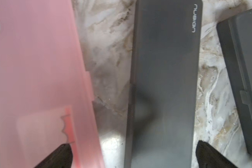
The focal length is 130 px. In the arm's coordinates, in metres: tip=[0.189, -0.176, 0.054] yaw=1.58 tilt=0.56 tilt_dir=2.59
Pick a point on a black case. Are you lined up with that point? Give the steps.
Black case: at (165, 75)
Where the gripper would land: (121, 126)
Error right in the picture ≈ 0.038 m
Error up in the picture ≈ 0.051 m
Picture right, in the arm's axes = (cos(yaw), sin(yaw)) = (cos(1.58), sin(1.58)) = (-0.009, 1.000)
Picture up, in the arm's axes = (-sin(yaw), cos(yaw)) = (-1.000, -0.009)
Move = error right * picture right + error up * picture up = 0.038 * (-0.009, 1.000) + 0.051 * (-1.000, -0.009) = (-0.051, 0.038) m
Goal = tip + move = (0.189, -0.176) + (-0.051, 0.038) = (0.138, -0.138) m
Length of the move = sqrt((-0.051)^2 + 0.038^2) = 0.064 m
Lined up (within 0.02 m)? 0.064 >= 0.02, so no
